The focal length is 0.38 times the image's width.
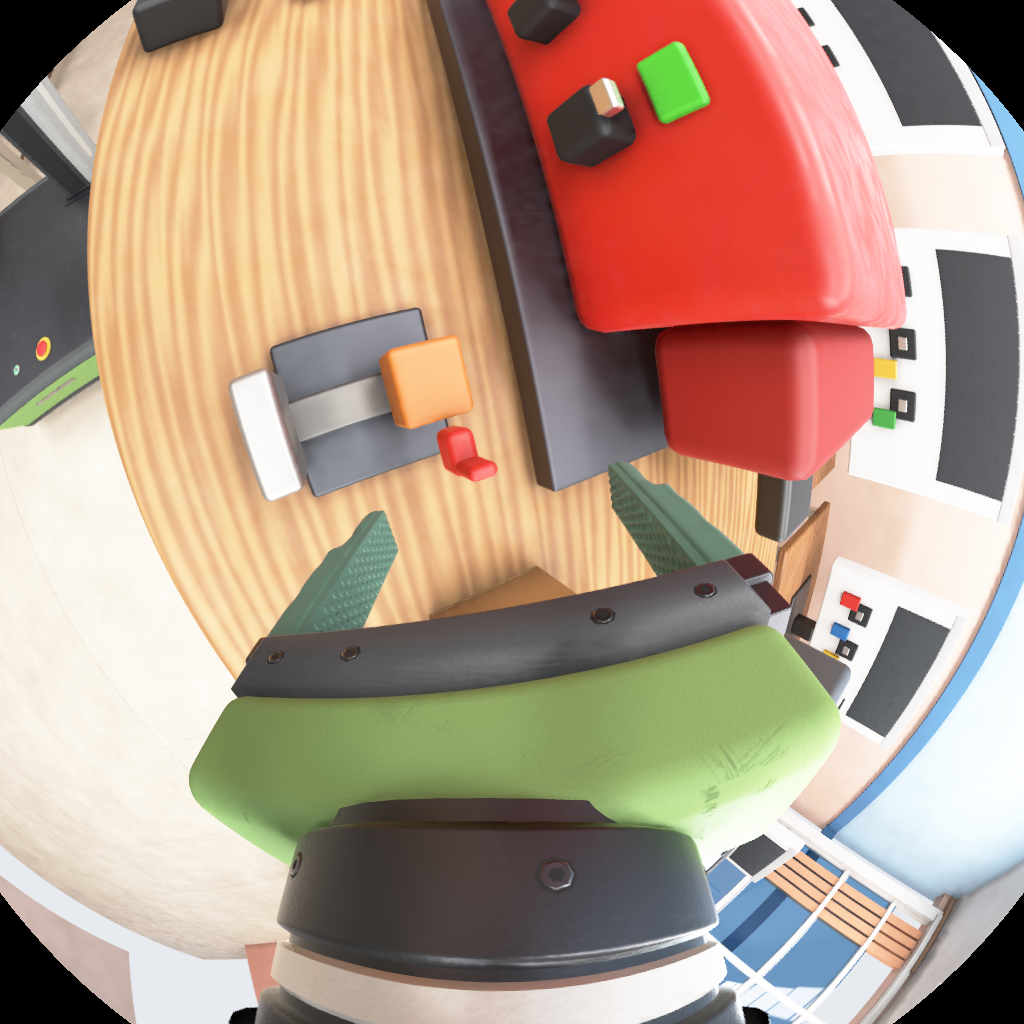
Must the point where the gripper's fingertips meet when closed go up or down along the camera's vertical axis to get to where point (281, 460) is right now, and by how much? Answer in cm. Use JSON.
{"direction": "up", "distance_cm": 2.5}

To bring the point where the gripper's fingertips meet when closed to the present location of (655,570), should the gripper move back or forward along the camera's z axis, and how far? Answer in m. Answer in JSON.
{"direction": "back", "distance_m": 0.057}

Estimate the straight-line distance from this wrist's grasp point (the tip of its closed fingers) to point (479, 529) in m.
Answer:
0.14

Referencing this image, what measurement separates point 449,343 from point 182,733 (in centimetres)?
155.4

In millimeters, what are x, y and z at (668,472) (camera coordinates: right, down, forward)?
(180, -45, 415)

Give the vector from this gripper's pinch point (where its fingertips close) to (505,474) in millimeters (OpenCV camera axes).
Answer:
(1, -30, 132)

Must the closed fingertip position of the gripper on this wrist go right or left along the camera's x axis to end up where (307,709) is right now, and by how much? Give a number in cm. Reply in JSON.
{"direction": "left", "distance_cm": 3.0}

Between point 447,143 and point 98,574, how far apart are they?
1.30 metres

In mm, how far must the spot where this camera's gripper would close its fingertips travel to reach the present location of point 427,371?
90

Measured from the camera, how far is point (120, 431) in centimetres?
16.3

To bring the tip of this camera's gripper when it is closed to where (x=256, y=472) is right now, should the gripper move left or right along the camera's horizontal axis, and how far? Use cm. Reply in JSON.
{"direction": "left", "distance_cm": 12.2}

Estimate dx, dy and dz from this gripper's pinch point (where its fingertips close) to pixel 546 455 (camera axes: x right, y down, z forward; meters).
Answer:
(0.034, -0.043, 0.114)

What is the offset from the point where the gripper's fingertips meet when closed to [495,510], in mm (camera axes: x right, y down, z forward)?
(-7, 0, 137)

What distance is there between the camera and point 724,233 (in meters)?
0.14

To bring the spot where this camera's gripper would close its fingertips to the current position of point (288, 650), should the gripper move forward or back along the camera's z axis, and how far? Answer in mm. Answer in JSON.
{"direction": "back", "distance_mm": 113}

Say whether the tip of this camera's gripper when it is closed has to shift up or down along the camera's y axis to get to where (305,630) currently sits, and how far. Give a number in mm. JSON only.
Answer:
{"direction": "down", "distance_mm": 36}

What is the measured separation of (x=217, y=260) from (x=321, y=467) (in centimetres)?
17.3

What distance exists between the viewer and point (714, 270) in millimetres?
151

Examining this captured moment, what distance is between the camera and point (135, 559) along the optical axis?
69.6 centimetres

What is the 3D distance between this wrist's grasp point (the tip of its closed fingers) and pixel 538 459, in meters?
0.14
